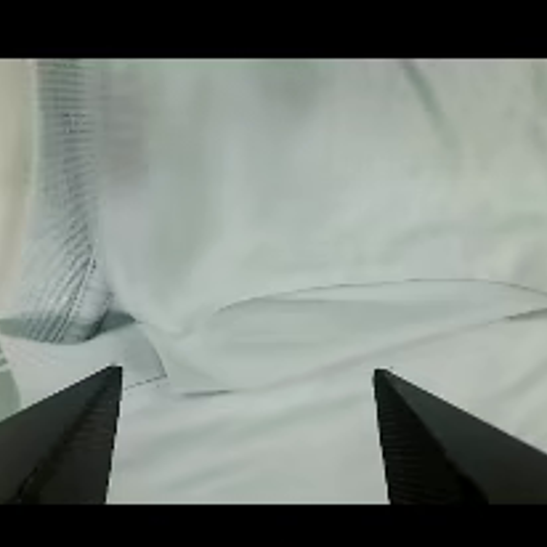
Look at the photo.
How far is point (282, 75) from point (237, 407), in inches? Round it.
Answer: around 5in
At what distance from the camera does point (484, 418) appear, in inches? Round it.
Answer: around 12in
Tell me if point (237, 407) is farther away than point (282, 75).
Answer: yes
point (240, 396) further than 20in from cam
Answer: no
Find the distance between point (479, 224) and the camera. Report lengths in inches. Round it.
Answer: around 10in
